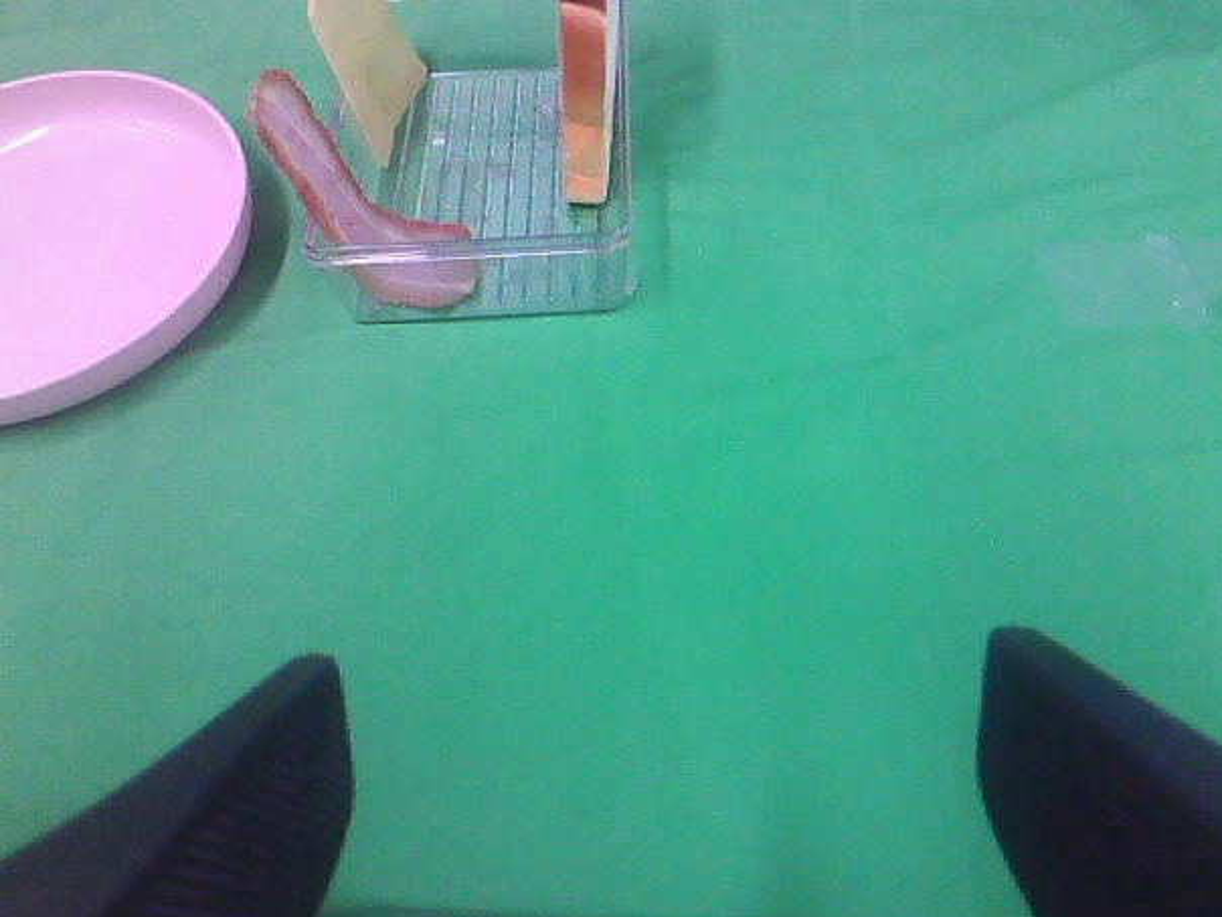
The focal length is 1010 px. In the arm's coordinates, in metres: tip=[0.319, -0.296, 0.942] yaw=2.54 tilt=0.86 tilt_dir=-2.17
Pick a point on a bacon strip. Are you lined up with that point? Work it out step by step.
Bacon strip: at (280, 112)
Spot straight below the gripper: (627, 889)
Error right in the image ≈ -0.133 m
Error up in the image ≈ 0.264 m
Image right, in the arm's axes = (cos(yaw), sin(yaw)) = (cos(2.54), sin(2.54)) = (-0.824, 0.566)
Image up, in the arm's axes = (-sin(yaw), cos(yaw)) = (-0.566, -0.824)
Move = error right × image right + error up × image up = -0.133 × (-0.824, 0.566) + 0.264 × (-0.566, -0.824) = (-0.040, -0.293) m
Goal = tip + move = (0.319, -0.296) + (-0.040, -0.293) = (0.279, -0.589) m
Length of the move = √((-0.040)² + (-0.293)²) = 0.296 m
Lined up (within 0.02 m)? 0.296 ≥ 0.02, so no
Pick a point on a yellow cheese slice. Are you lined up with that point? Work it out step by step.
Yellow cheese slice: at (375, 61)
Spot straight below the gripper: (627, 889)
Error right in the image ≈ -0.120 m
Error up in the image ≈ 0.357 m
Image right, in the arm's axes = (cos(yaw), sin(yaw)) = (cos(2.54), sin(2.54)) = (-0.824, 0.566)
Image up, in the arm's axes = (-sin(yaw), cos(yaw)) = (-0.566, -0.824)
Move = error right × image right + error up × image up = -0.120 × (-0.824, 0.566) + 0.357 × (-0.566, -0.824) = (-0.103, -0.362) m
Goal = tip + move = (0.319, -0.296) + (-0.103, -0.362) = (0.216, -0.658) m
Length of the move = √((-0.103)² + (-0.362)²) = 0.376 m
Lined up (within 0.02 m)? 0.376 ≥ 0.02, so no
